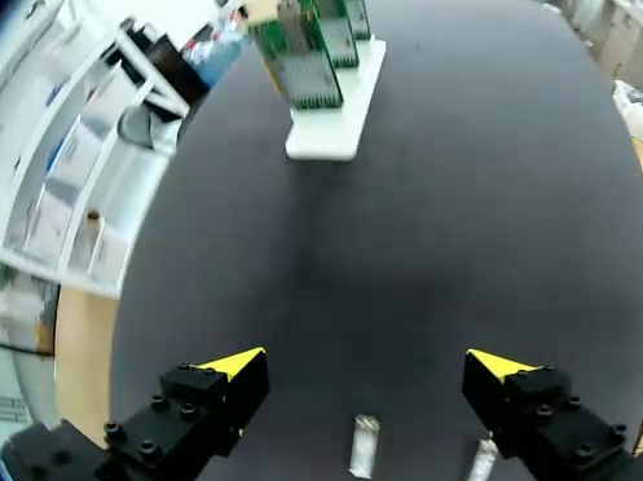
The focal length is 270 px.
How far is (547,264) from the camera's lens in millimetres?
174

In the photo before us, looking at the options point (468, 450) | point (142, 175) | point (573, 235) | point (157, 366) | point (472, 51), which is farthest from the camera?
point (142, 175)

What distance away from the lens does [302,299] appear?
23.1 cm

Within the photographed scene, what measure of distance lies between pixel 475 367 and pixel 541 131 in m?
0.291

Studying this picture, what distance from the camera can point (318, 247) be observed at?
0.243 meters

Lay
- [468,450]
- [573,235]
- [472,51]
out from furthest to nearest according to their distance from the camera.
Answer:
[472,51] → [573,235] → [468,450]

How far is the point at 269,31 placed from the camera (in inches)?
6.93

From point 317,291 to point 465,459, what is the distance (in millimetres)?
194

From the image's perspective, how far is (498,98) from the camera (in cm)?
24.7

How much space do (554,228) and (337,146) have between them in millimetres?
233

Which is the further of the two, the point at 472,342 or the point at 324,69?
the point at 324,69

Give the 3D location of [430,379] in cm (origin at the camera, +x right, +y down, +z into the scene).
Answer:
(8.0, 10.7, 17.6)

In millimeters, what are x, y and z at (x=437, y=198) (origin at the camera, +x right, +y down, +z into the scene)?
(103, -39, 227)

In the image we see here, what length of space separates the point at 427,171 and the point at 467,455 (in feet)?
0.849

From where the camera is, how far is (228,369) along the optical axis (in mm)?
81

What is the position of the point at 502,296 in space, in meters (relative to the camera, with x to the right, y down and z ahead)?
(0.144, 0.045, 0.180)

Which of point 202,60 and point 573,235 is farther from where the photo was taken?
point 202,60

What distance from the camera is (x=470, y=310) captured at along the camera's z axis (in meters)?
0.185

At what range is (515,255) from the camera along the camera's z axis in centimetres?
18.7

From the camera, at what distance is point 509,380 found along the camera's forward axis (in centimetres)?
6.0

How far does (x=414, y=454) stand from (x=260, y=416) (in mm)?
136

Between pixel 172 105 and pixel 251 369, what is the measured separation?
5.617ft

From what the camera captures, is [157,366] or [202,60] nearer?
[157,366]
